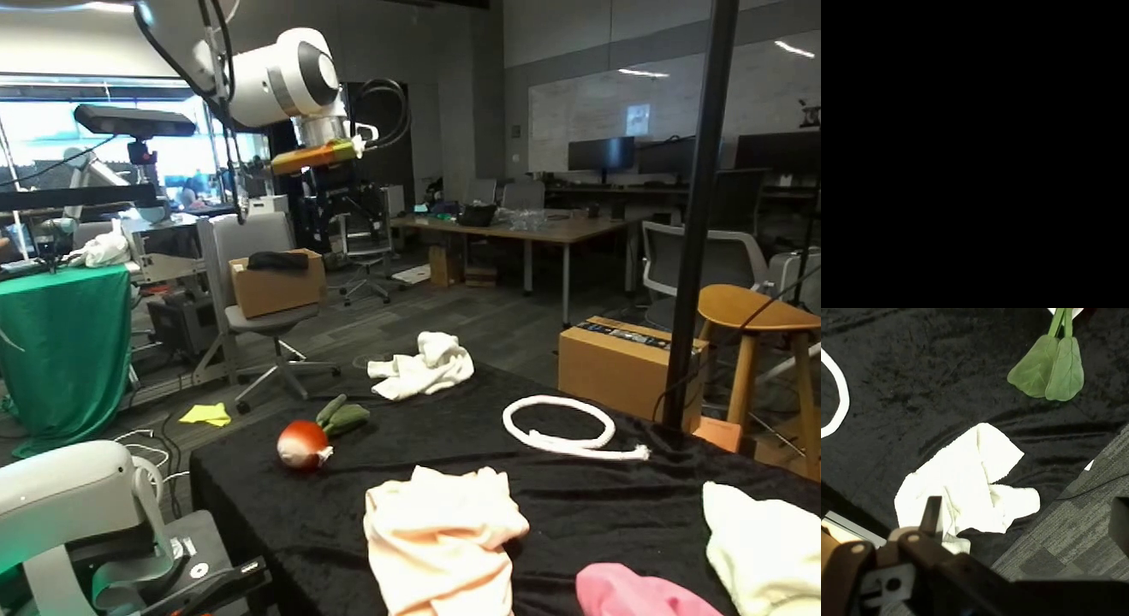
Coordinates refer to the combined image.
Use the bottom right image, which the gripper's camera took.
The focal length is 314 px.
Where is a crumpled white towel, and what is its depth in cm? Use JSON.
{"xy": [959, 479], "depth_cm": 51.2}
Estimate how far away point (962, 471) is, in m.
0.506
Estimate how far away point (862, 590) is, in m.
0.093
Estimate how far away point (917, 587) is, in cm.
11.4
